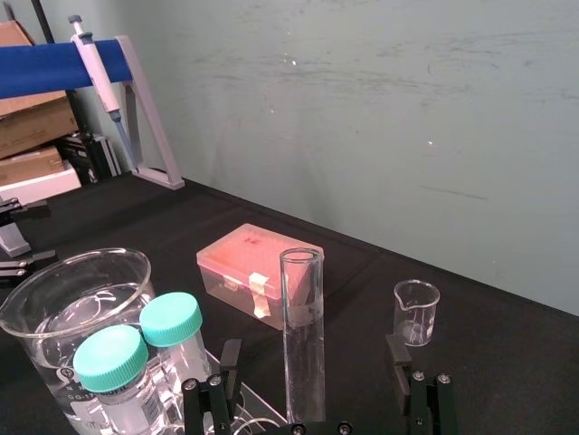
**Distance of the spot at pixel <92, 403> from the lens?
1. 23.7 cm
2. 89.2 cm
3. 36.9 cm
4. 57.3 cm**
1

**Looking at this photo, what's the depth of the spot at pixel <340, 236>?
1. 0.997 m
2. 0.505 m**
2

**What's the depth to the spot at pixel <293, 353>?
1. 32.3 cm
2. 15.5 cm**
2

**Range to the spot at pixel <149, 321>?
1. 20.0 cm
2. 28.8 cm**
1

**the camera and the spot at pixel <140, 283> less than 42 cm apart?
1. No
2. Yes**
2

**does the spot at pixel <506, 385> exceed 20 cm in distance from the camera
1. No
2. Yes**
2

